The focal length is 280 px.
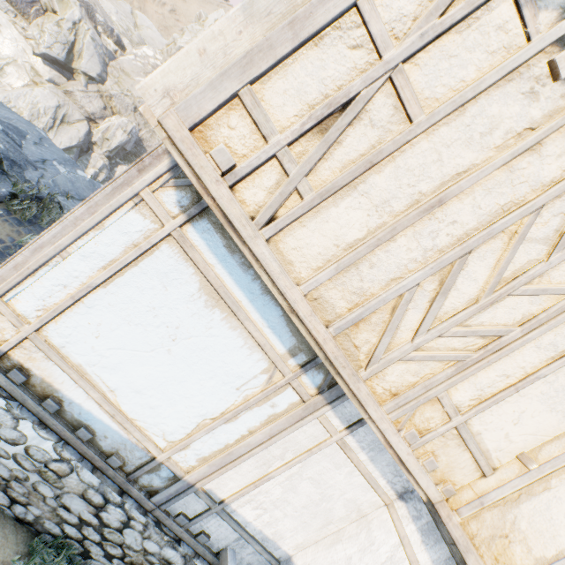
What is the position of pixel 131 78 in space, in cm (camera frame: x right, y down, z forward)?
(-1428, -1939, 2680)

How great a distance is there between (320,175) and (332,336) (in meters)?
1.27

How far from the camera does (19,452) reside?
2941 millimetres

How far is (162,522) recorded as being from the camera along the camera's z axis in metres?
3.54

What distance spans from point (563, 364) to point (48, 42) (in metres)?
33.7

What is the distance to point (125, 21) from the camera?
1217 inches

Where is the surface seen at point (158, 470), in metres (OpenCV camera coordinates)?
(-1.48, 2.25, 3.38)

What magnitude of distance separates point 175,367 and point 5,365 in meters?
1.69

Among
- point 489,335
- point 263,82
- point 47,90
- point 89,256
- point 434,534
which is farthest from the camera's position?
point 47,90

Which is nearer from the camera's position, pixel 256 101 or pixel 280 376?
pixel 256 101

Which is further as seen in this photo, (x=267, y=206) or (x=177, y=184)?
(x=177, y=184)

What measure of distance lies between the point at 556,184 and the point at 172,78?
2.87 metres

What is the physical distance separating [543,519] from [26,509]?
5.18m

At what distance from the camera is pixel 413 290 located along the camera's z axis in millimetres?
2283

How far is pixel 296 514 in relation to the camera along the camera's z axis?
3721 mm

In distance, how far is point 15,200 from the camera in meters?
5.73

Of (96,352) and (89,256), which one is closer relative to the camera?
(89,256)

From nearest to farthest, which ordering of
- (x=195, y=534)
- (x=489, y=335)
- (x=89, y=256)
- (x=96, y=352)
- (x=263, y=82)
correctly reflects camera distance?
(x=263, y=82) → (x=489, y=335) → (x=89, y=256) → (x=96, y=352) → (x=195, y=534)

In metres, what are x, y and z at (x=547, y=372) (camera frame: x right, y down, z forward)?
(2.43, 0.83, 2.59)

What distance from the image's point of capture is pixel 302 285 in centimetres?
222

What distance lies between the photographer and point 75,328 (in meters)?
2.84

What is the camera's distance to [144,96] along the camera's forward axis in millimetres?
1861

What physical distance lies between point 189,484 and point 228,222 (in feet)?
10.7
